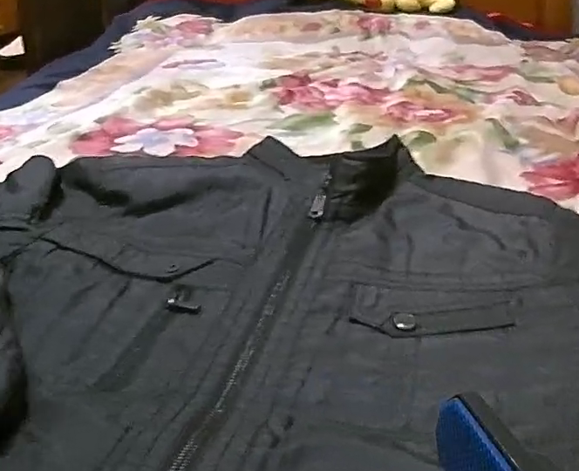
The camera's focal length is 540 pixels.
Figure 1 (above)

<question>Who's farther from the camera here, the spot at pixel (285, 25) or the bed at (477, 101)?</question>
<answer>The spot at pixel (285, 25), it's more distant.</answer>
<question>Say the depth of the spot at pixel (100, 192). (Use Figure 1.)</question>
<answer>Roughly 46.1 centimetres.</answer>
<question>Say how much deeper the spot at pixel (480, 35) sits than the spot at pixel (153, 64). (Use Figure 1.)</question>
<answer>18.2 centimetres behind.</answer>
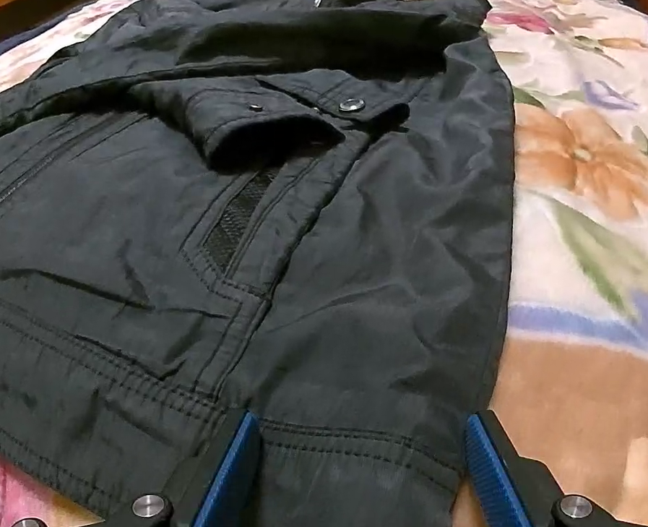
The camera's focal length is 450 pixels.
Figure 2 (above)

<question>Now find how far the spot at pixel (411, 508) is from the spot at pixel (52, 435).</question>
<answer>About 9.8 centimetres apart.</answer>
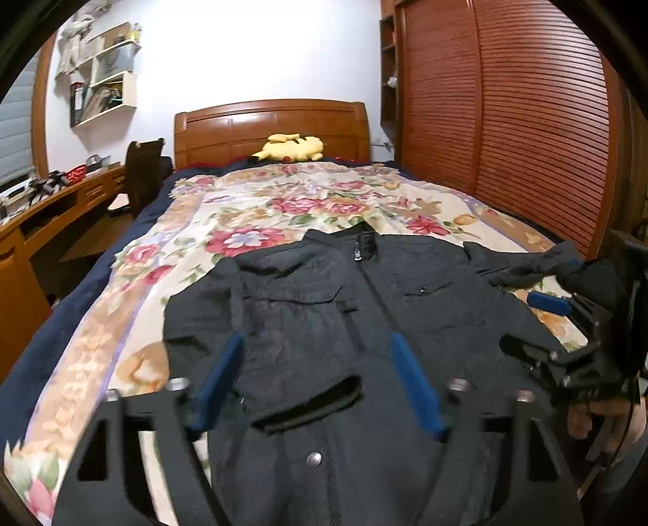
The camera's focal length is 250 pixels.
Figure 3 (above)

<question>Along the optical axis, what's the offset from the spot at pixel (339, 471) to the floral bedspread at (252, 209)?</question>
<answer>Looks like 63.3 centimetres.</answer>
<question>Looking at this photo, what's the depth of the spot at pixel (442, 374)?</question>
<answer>Somewhere near 7.9 centimetres.</answer>
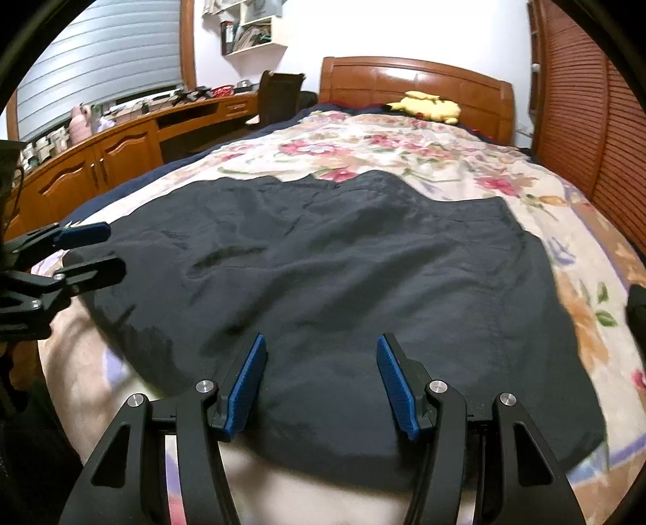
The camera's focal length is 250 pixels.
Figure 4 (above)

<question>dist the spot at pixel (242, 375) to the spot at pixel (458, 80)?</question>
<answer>Somewhere around 193.8 centimetres.</answer>
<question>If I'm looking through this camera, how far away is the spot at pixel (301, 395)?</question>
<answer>Somewhere near 10.1 centimetres.</answer>
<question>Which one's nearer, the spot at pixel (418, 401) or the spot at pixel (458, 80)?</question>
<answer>That would be the spot at pixel (418, 401).</answer>
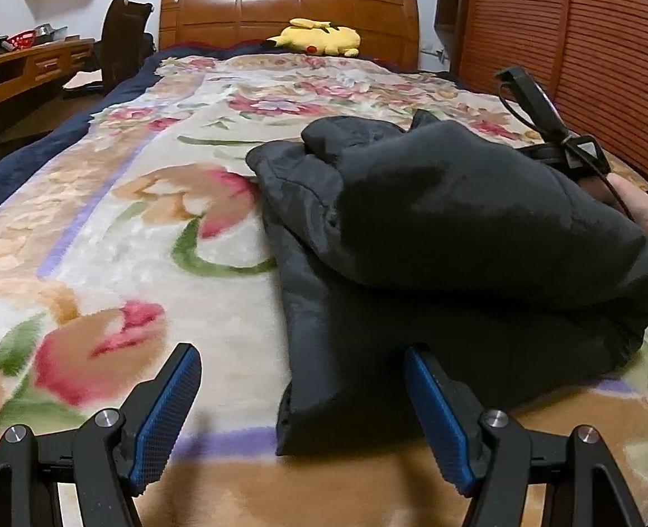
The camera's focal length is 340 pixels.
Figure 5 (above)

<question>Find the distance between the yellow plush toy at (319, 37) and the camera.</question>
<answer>The yellow plush toy at (319, 37) sits about 134.9 centimetres away.</answer>
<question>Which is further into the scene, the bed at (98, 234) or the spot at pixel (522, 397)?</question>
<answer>It would be the bed at (98, 234).</answer>
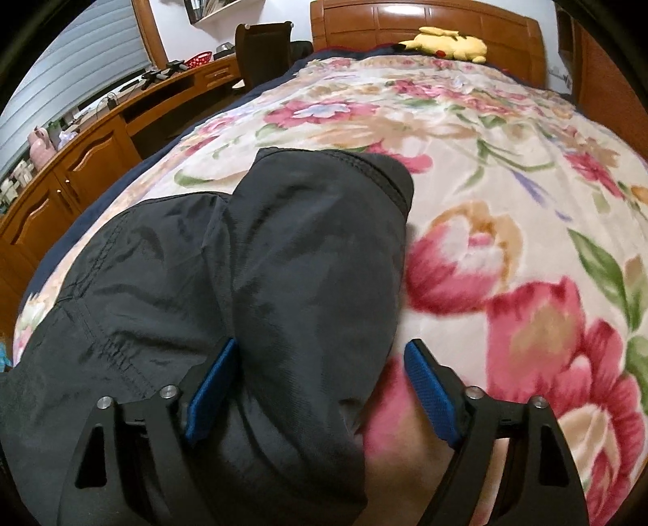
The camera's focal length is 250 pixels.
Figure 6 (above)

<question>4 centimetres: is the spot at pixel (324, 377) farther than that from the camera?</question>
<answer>Yes</answer>
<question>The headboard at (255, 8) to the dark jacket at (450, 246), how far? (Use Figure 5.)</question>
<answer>That's roughly 181.4 centimetres.</answer>
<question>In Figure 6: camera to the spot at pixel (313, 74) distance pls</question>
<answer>Somewhere near 73.2 centimetres.</answer>
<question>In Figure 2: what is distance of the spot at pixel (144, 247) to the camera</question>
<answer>It's 14.8 centimetres away.</answer>
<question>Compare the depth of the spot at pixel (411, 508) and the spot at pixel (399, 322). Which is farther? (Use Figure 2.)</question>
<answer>The spot at pixel (399, 322), by depth.</answer>
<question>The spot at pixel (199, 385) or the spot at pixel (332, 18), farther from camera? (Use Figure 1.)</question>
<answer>Looks like the spot at pixel (332, 18).</answer>
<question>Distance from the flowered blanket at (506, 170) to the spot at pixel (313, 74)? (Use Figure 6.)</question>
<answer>88.6 centimetres or so.</answer>
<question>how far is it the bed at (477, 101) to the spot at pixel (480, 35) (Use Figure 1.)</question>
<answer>Just about 57.8 centimetres.</answer>
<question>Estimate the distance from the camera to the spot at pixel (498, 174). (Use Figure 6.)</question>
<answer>Looks like 18.2 centimetres.</answer>
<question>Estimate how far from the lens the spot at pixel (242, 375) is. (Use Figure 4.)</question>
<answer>It's roughly 8.2 centimetres from the lens.</answer>
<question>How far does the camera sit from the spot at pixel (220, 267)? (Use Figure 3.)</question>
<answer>40.4 centimetres or so.</answer>
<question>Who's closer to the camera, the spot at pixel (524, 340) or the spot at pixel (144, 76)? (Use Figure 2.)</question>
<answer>That's the spot at pixel (524, 340).</answer>
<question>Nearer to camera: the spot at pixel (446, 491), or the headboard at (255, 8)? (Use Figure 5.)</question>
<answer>Should be the spot at pixel (446, 491).</answer>
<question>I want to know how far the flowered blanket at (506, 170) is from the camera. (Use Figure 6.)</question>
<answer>Its depth is about 18.3 centimetres.</answer>
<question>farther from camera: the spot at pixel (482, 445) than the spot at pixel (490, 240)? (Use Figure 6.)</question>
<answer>No</answer>
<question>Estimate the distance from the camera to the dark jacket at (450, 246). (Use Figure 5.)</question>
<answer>It's roughly 9.4 centimetres from the lens.</answer>
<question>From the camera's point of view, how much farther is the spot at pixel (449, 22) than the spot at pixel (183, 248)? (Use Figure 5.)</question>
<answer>My estimate is 126.2 centimetres.</answer>
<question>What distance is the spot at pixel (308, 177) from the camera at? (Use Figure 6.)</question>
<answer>Estimated at 12.0 centimetres.</answer>
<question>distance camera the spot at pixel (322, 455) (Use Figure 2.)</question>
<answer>9.9 centimetres, roughly.</answer>
